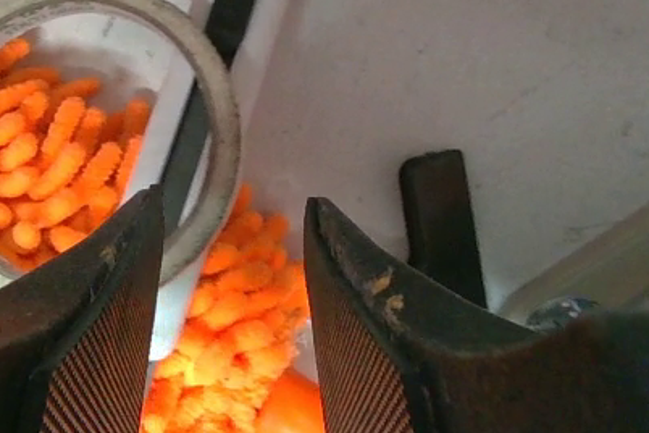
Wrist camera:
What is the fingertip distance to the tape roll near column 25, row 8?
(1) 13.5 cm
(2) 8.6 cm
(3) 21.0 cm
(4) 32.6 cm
(2) 8.6 cm
